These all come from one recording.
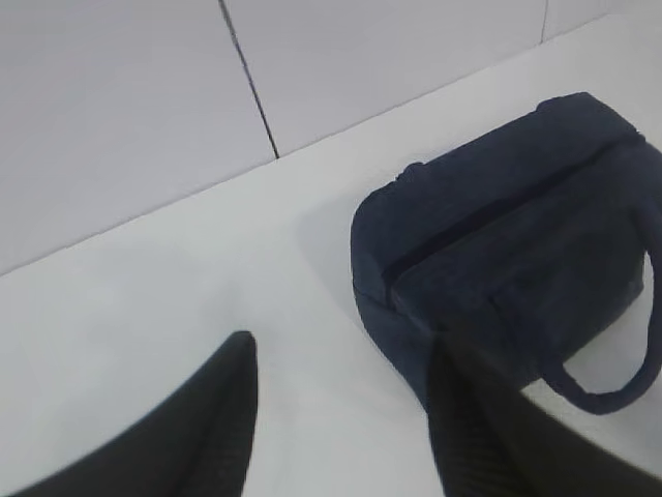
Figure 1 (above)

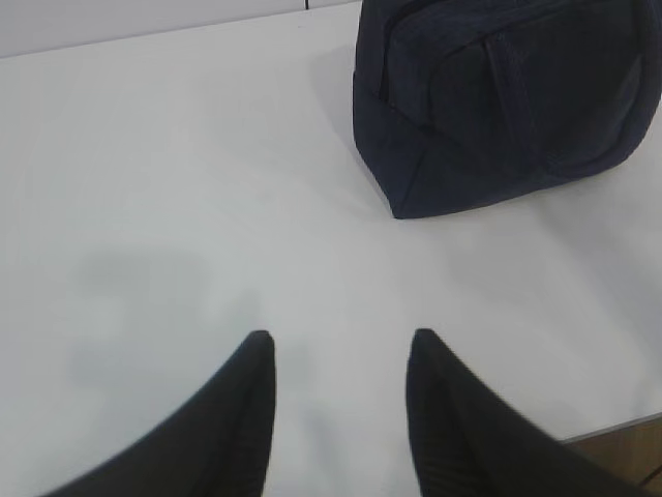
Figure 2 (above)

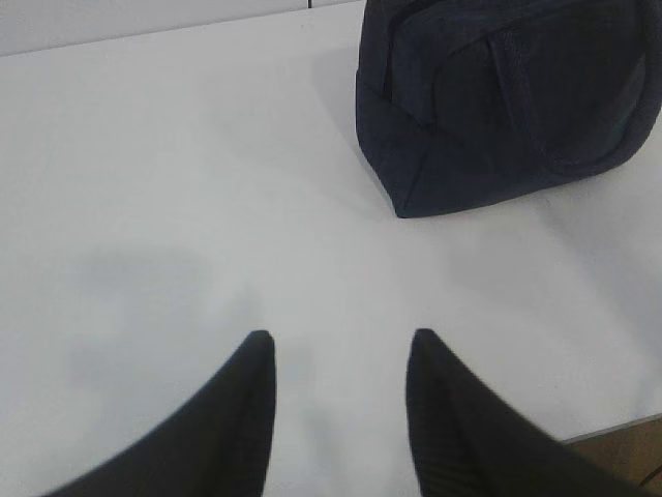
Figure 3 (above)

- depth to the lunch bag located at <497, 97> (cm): 32.6
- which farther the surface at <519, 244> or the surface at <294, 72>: surface at <294, 72>
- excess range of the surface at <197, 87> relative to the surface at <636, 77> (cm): 21.6
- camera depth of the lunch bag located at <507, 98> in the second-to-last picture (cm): 31.9
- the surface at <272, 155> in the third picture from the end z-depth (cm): 63.4
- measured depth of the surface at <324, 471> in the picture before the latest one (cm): 32.0
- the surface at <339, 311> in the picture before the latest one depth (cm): 38.6
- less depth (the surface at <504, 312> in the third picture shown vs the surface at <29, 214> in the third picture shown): surface at <504, 312> in the third picture shown
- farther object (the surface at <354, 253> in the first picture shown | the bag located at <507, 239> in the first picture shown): surface at <354, 253> in the first picture shown
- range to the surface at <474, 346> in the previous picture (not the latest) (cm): 36.5
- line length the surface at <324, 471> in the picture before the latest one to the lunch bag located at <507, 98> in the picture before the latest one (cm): 25.9
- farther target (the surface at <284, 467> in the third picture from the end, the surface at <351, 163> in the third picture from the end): surface at <351, 163> in the third picture from the end
